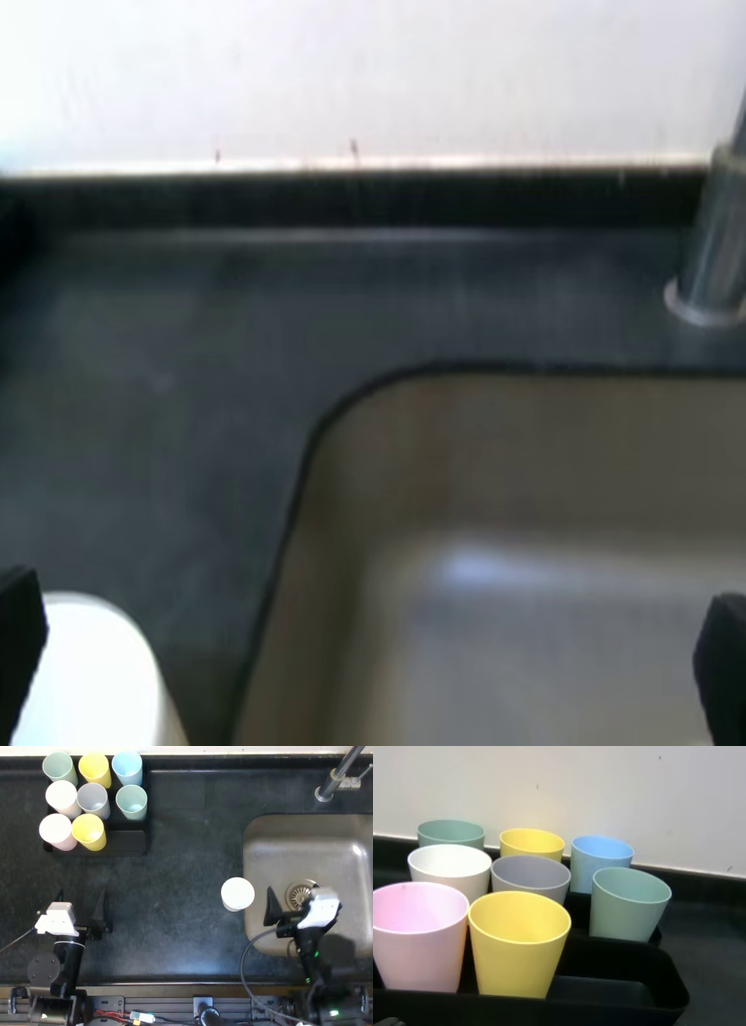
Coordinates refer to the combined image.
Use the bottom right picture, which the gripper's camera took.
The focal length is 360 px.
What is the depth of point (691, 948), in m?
0.428
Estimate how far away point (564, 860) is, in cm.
47.1
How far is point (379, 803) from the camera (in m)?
0.442
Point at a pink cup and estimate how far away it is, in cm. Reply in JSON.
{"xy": [413, 937], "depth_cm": 22.9}
